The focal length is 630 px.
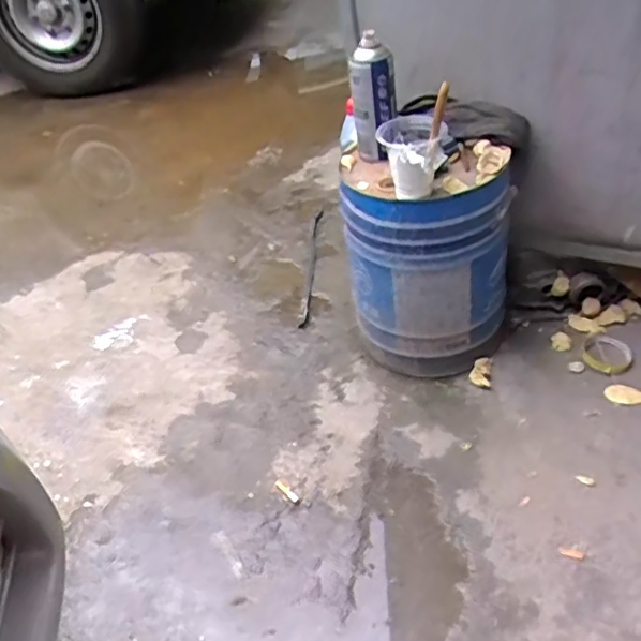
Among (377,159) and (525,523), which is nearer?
(525,523)

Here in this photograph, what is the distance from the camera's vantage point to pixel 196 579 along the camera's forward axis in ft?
2.819

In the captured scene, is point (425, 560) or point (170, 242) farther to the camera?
point (170, 242)

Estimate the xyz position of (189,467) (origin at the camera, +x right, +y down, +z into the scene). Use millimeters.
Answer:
(-212, 238, 1016)

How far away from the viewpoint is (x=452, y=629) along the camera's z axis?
76.9 centimetres

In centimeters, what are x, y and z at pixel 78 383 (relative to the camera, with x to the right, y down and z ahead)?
(-45.8, 11.9, 119.3)

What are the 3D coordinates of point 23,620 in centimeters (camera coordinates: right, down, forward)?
(-17.2, 17.3, 36.5)

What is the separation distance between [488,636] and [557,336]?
1.835 feet

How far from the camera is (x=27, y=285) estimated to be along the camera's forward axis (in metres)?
1.494

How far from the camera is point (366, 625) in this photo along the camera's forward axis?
0.782m

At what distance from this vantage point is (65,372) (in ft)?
4.048

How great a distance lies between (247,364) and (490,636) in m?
0.625

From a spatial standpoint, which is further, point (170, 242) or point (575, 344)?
point (170, 242)

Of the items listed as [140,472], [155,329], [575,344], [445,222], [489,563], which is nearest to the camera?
[489,563]

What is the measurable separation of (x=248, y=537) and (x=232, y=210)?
95.9cm

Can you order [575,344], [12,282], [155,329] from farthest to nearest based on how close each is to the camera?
[12,282], [155,329], [575,344]

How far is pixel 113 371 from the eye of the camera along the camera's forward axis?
4.020ft

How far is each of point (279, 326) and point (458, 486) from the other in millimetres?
494

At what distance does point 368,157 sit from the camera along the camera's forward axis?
98.9 centimetres

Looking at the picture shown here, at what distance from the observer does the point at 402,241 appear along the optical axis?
3.034 feet

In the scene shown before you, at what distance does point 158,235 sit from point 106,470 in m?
0.759

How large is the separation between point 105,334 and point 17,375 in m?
0.184

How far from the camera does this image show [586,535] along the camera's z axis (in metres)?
0.833
